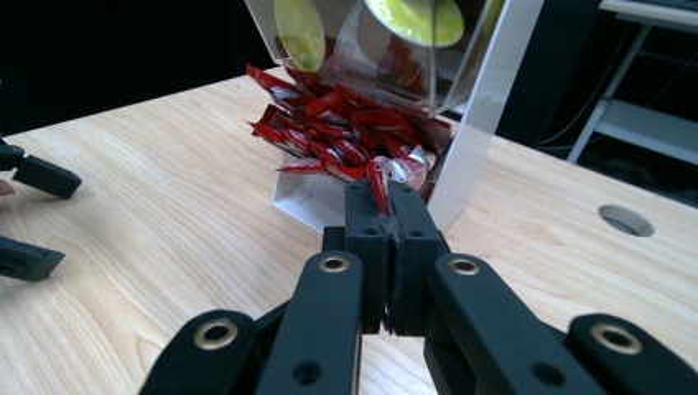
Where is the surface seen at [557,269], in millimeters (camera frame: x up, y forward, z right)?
(-60, 295, 173)

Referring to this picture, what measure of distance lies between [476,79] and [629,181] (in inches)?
77.89

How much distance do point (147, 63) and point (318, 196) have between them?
712 mm

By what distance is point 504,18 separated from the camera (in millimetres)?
192

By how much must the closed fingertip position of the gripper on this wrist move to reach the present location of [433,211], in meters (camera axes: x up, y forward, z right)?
(-0.004, 0.141, 0.052)

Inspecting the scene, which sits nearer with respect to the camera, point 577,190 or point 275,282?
point 275,282

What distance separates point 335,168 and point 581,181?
344 mm

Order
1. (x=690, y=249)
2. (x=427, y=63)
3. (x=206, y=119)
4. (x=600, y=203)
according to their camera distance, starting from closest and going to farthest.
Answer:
1. (x=427, y=63)
2. (x=690, y=249)
3. (x=600, y=203)
4. (x=206, y=119)

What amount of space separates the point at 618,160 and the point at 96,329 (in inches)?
90.12

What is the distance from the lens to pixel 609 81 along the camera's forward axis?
1.575m

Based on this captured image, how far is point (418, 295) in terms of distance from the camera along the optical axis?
81mm

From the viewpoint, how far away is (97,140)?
387mm

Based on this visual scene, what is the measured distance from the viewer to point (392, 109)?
8.19 inches

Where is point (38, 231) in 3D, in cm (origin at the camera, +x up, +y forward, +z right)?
(-2.6, 27.5, -24.0)

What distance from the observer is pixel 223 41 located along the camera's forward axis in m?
0.922

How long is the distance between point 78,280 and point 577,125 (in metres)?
2.028

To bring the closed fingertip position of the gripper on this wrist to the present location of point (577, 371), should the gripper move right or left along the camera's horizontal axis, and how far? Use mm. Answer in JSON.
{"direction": "right", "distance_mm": 22}

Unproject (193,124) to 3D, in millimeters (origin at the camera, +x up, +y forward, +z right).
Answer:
(89, 436, -189)

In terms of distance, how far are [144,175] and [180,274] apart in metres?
0.141

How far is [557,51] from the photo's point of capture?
135.3cm

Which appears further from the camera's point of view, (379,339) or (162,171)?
(162,171)

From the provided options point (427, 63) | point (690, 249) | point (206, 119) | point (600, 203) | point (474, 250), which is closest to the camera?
point (427, 63)

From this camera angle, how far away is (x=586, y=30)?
125.6cm

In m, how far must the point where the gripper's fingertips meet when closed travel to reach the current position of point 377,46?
0.109

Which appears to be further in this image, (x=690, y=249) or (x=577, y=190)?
(x=577, y=190)

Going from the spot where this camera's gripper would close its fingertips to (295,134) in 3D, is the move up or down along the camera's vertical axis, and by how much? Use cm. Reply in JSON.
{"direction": "up", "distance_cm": 4.9}

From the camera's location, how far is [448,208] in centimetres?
28.4
